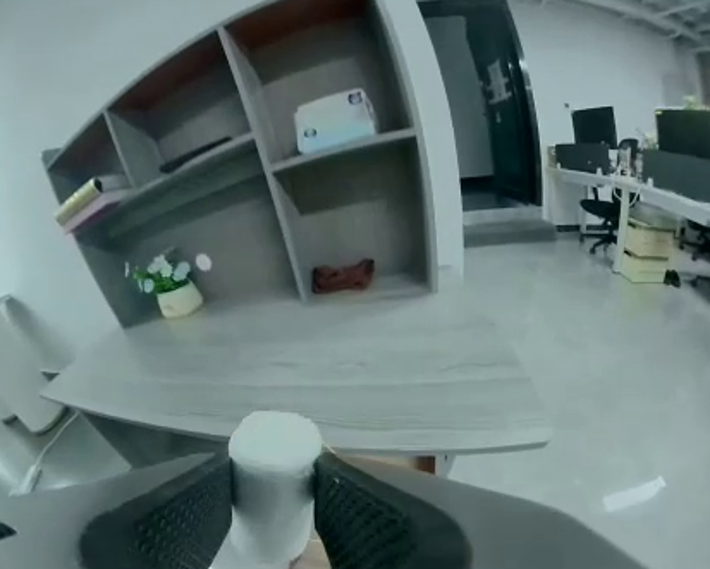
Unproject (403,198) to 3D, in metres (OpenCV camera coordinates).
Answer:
(0.098, -0.170, 0.527)

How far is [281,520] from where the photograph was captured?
84 millimetres

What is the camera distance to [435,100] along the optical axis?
17.73 inches

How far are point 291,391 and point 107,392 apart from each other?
1.206ft

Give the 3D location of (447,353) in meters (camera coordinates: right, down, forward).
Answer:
(0.119, 0.083, 0.324)

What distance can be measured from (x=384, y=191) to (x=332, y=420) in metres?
0.433

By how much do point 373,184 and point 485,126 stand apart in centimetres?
359.2

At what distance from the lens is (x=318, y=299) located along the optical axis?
0.515 metres

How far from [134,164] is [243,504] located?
2.051 ft

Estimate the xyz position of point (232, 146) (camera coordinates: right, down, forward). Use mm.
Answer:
(-190, -240, 385)

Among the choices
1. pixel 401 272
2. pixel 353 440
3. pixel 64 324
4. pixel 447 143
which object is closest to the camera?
pixel 353 440

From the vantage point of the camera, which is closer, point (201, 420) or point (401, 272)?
point (201, 420)

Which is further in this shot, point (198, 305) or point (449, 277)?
point (198, 305)

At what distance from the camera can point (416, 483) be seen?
0.073m

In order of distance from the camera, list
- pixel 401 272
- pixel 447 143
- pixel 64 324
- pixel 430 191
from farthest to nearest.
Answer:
1. pixel 64 324
2. pixel 401 272
3. pixel 447 143
4. pixel 430 191

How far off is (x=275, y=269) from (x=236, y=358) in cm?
27.8

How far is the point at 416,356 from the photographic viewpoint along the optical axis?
0.326 metres

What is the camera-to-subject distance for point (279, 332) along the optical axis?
42.2cm

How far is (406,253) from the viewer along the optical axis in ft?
1.868

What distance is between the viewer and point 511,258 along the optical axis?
2.291 metres

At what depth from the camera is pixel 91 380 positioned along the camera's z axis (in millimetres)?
333

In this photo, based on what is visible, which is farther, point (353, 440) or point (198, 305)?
point (198, 305)

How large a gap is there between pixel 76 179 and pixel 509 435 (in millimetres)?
1000
